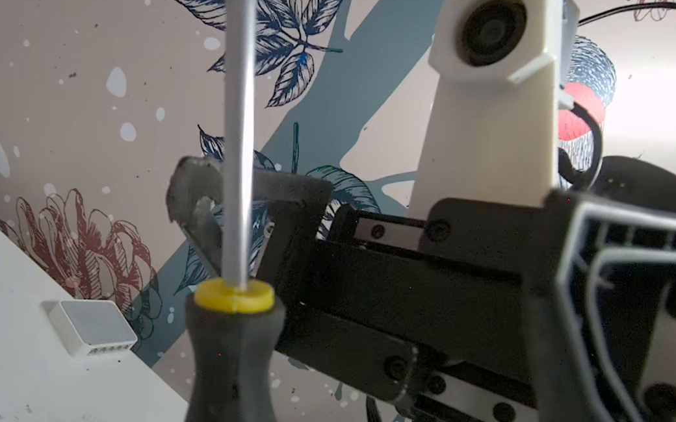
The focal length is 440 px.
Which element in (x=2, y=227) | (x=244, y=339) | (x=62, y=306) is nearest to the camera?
(x=244, y=339)

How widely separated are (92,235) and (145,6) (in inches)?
11.75

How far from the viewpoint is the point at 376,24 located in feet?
1.93

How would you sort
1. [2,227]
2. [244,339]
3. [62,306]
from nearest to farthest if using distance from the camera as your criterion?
1. [244,339]
2. [62,306]
3. [2,227]

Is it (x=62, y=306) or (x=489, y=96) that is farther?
(x=62, y=306)

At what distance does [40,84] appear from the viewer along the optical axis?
531 mm

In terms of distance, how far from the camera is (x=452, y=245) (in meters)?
0.16

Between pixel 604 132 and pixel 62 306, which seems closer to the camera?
pixel 62 306

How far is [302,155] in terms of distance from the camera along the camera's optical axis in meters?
0.60

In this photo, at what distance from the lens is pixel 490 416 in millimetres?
141

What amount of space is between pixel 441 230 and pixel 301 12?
0.48m

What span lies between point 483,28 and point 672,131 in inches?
23.48

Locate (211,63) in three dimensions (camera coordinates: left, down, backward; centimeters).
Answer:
(16.6, -17.8, -56.2)

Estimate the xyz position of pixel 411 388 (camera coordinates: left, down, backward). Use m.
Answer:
(-0.022, 0.054, -0.147)

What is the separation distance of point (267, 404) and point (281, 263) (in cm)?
9.3

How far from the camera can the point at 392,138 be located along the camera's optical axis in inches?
24.13

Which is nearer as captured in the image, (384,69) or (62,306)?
(62,306)

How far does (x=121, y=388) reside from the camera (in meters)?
0.46

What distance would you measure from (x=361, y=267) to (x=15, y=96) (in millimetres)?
596

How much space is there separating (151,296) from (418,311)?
538 mm

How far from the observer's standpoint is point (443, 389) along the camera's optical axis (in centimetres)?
15.1

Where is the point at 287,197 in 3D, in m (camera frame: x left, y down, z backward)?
(0.019, -0.004, -0.161)

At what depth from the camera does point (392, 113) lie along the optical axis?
0.61 m
